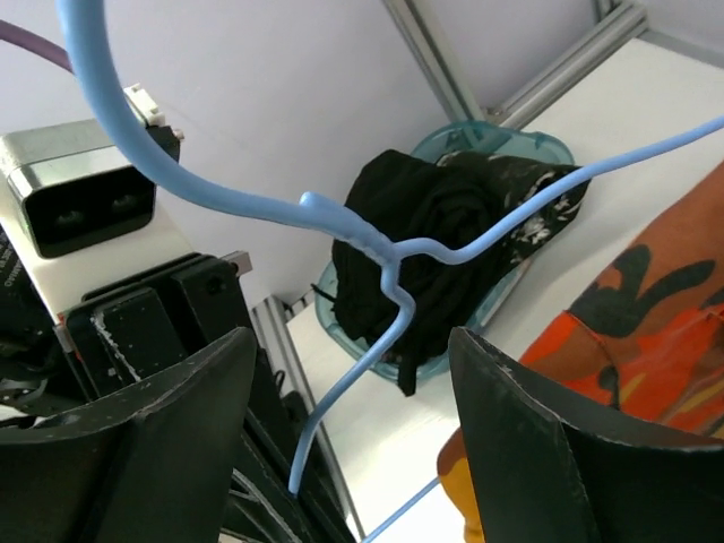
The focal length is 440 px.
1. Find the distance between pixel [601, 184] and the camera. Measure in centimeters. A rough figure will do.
Depth: 58 centimeters.
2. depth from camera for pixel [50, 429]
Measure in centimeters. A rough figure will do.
Maybe 7 centimeters.
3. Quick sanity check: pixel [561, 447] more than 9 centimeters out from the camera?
no
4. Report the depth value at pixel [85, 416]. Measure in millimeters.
Somewhere near 76 millimeters.
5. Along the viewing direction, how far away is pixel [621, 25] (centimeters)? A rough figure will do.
That's 66 centimeters.
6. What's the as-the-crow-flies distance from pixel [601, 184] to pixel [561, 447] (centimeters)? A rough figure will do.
Somewhere around 60 centimeters.
